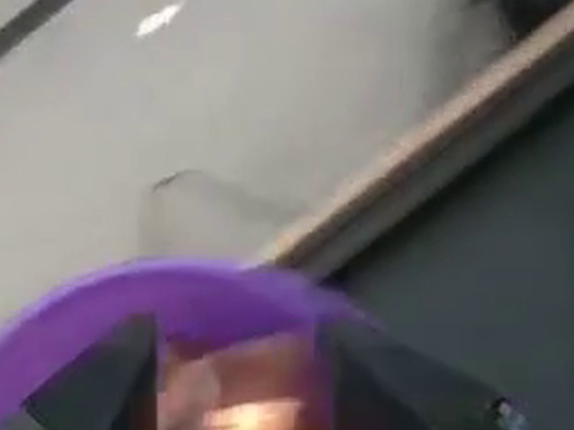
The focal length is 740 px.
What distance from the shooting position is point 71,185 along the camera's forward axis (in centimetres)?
137.6

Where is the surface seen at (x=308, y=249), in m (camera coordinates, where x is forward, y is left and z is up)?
(0.301, -0.007, -0.014)

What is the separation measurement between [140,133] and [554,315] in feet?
3.878

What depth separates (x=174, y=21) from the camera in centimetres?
148.4

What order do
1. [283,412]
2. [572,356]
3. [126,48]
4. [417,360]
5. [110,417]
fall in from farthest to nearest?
[126,48], [572,356], [283,412], [417,360], [110,417]

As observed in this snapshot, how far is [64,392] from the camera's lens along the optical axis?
0.076m

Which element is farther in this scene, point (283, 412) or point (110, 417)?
point (283, 412)

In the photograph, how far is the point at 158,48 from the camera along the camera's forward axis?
1466 mm

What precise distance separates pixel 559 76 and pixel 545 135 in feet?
0.079

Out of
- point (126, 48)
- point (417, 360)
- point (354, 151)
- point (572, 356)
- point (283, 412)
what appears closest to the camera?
point (417, 360)

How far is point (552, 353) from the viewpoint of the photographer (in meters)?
0.287

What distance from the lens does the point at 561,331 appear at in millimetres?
290

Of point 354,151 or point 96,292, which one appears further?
point 354,151

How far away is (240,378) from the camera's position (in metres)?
0.191

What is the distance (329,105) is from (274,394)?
3.854 ft

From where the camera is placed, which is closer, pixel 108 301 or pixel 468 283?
pixel 108 301

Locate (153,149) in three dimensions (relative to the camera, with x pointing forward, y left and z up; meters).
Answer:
(1.374, 0.253, 0.124)

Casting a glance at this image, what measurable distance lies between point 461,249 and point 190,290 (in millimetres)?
145

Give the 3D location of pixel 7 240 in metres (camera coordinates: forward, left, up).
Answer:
(1.359, 0.537, -0.048)

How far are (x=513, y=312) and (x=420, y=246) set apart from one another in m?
0.043

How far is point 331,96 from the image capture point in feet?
4.408

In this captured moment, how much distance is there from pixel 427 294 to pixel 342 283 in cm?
3.3

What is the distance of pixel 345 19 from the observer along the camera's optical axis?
140.2 cm
